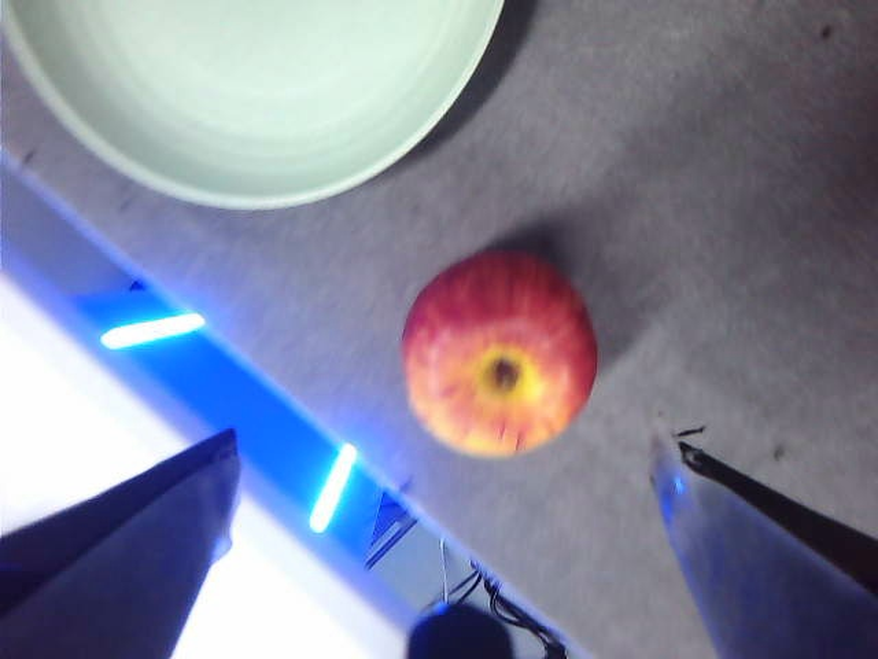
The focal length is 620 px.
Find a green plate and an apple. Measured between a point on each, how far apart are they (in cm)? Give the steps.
Green plate: at (262, 96), depth: about 25.3 cm
Apple: at (501, 350), depth: about 20.7 cm
Difference across the image: about 13.8 cm
Depth difference = 25.3 - 20.7 = 4.6 cm
Distance = sqrt(difference across the image^2 + depth difference^2) = sqrt(13.8^2 + 4.6^2) = 14.5 cm
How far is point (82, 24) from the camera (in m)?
0.248
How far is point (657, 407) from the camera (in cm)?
27.0
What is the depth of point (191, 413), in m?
0.304
